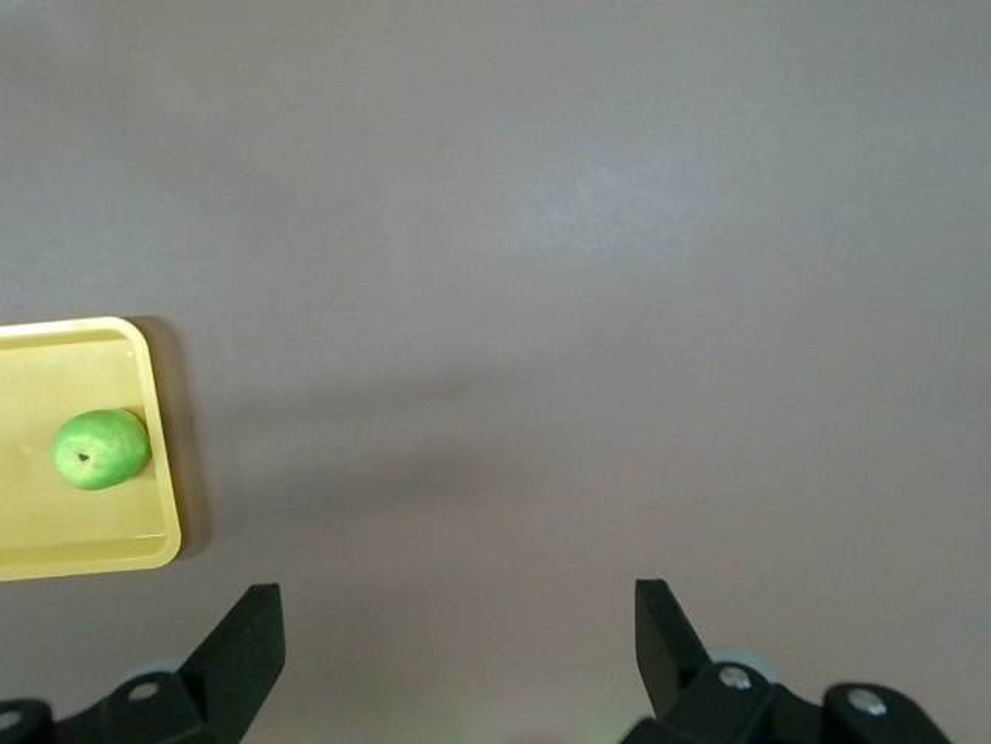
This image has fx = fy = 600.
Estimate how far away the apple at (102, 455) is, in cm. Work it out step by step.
Actual size: about 7.3 cm
Opposite edges: (88, 413), (112, 485)
Size in pixels = sqrt((112 - 88)^2 + (485 - 413)^2) = 76 px
Distance from the camera = focal length * actual size / size in pixels = 600 * 7.3 / 76 = 57.6 cm
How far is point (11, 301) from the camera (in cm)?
61.1
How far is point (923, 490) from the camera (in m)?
0.618
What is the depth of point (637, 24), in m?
0.557
